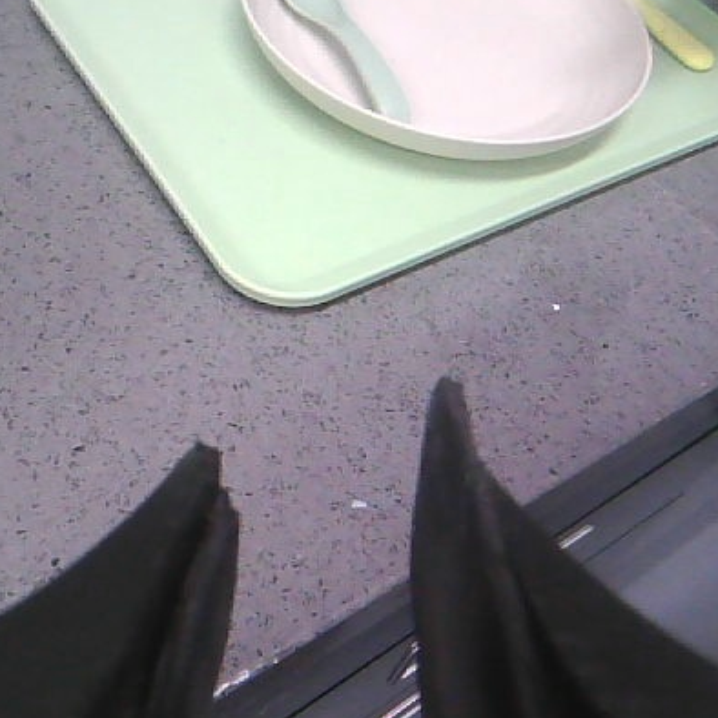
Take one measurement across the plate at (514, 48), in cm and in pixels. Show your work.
Real span: about 21.8 cm
Opposite edges: (254, 36), (647, 36)
Span in the image = 647 - 254 = 393 px
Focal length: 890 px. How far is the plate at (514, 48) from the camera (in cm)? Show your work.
Depth = focal length * real span / span in the image = 890 * 21.8 / 393 = 49.4 cm
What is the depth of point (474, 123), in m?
0.462
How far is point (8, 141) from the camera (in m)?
0.406
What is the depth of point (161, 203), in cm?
39.7
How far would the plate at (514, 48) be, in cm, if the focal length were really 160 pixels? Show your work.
Depth = focal length * real span / span in the image = 160 * 21.8 / 393 = 8.9 cm
